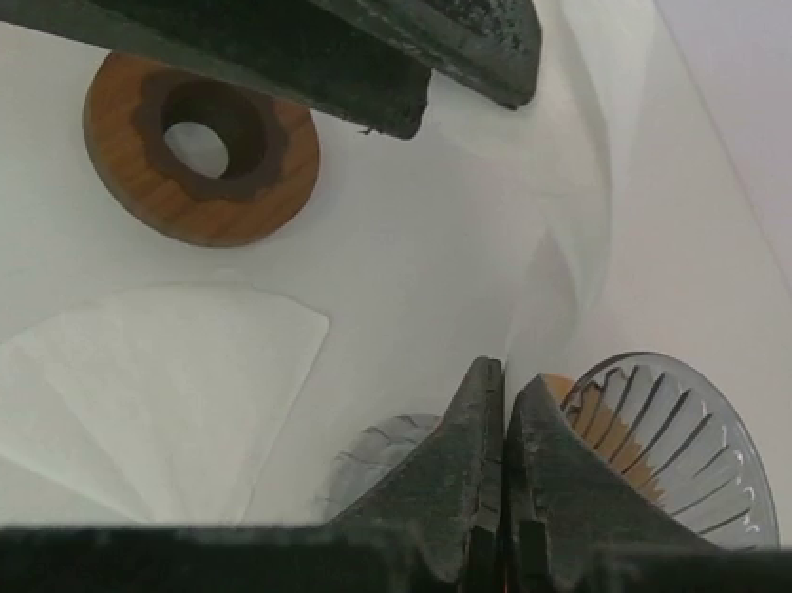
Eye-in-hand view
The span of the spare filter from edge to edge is 10.4cm.
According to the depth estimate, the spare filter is 32.8cm from the camera.
